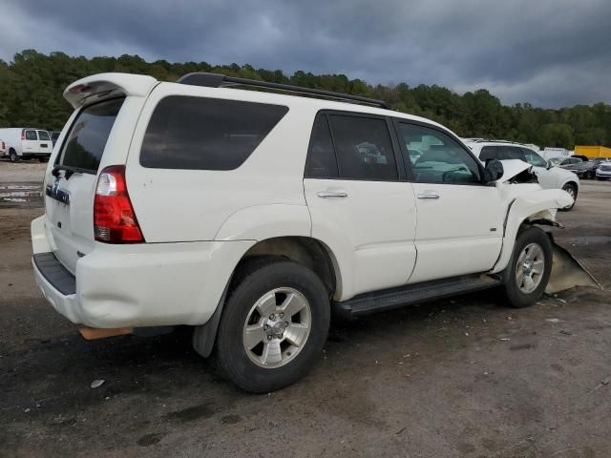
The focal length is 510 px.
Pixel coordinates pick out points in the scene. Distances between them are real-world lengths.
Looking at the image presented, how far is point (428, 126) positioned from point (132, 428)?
10.6ft

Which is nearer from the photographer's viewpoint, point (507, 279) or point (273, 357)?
point (273, 357)

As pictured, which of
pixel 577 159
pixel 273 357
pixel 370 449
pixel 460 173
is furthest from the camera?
pixel 577 159

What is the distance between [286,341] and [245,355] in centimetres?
34

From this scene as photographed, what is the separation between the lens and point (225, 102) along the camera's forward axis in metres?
3.15

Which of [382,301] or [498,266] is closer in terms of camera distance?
[382,301]

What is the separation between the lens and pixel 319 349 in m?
3.46

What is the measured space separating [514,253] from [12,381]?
4338 millimetres

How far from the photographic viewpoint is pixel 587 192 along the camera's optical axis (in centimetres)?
2319

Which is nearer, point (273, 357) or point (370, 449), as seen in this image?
point (370, 449)

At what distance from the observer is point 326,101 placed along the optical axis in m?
3.73

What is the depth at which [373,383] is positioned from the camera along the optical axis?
350 centimetres

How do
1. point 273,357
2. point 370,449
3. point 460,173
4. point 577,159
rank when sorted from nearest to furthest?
point 370,449, point 273,357, point 460,173, point 577,159

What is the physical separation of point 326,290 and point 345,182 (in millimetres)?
753

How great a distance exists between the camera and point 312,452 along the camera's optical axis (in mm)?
2693

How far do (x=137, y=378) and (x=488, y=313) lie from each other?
336cm

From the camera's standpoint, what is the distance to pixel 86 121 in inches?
140

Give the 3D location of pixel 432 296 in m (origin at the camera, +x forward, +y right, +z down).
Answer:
(4.16, 1.03, 0.55)

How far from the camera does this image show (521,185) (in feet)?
17.0

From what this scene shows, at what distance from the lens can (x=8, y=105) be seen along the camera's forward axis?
64.5 meters

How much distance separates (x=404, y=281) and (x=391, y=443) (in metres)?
1.46

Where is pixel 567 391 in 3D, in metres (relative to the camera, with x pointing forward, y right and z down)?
(3.40, 1.74, 1.08)

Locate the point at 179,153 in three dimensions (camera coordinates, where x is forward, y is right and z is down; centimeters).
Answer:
(291, -71, -43)
